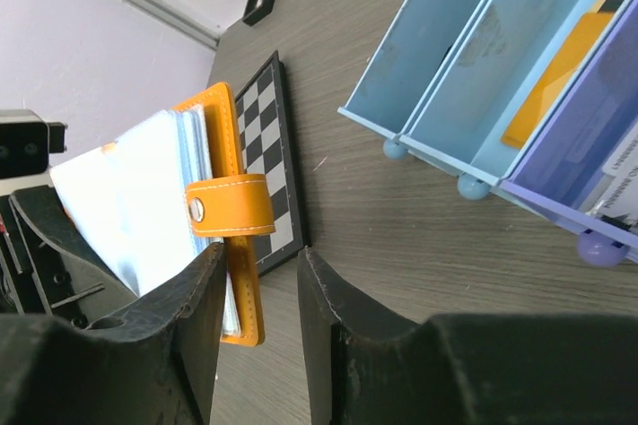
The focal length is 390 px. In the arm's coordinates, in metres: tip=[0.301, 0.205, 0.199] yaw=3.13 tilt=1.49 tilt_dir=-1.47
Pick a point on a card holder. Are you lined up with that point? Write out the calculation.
Card holder: pixel (231, 214)
Where the gripper would land if lowered vertically: (260, 254)
Error right in the picture: about 0.009 m, ignoring height (the point only appears left of the landing spot because of the viewpoint)
Error up in the picture: about 0.007 m
Picture right, in the arm's axes = (cos(yaw), sin(yaw)) = (cos(3.13), sin(3.13)) = (-1.000, 0.012)
Picture up, in the arm's axes = (-sin(yaw), cos(yaw)) = (-0.012, -1.000)
Move = error right * picture right + error up * picture up = 0.009 * (-1.000, 0.012) + 0.007 * (-0.012, -1.000) = (-0.009, -0.007) m
Target = tip + move = (0.301, 0.205) + (-0.009, -0.007) = (0.292, 0.198) m
Length of the move = sqrt((-0.009)^2 + (-0.007)^2) = 0.011 m
Lined up (within 0.02 m)? 0.011 < 0.02, so yes
